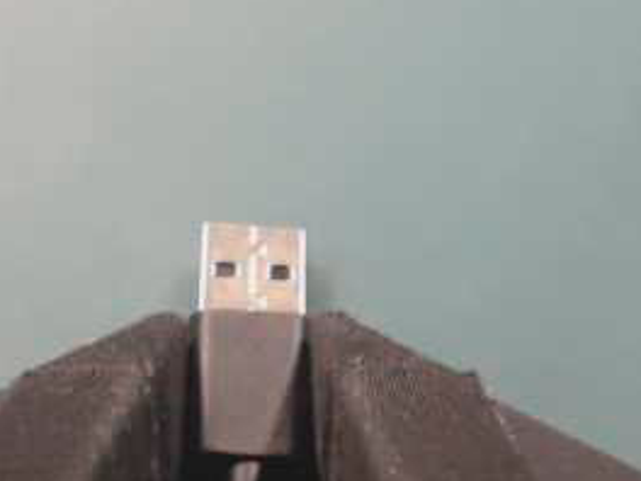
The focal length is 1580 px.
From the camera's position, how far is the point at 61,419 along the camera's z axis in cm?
11.5

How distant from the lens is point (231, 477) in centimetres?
15.9

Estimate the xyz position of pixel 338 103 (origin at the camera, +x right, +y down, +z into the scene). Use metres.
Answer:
(0.002, -0.013, 0.155)

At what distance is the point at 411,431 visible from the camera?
0.11 meters

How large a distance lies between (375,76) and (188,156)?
2.0cm

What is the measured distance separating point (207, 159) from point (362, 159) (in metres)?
0.01

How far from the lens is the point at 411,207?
5.87 inches

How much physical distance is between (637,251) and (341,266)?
0.03 m

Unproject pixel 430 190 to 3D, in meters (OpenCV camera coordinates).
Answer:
(0.010, -0.005, 0.150)

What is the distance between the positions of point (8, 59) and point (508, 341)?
5.7 cm

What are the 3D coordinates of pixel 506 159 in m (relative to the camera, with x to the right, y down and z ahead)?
(0.018, -0.008, 0.152)

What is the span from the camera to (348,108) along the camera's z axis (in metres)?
0.15

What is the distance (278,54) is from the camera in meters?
0.16

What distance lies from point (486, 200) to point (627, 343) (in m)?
0.02

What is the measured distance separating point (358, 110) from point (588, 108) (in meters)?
0.02

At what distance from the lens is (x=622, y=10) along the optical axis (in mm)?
162

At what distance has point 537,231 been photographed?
0.485 feet

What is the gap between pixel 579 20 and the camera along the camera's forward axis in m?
0.16
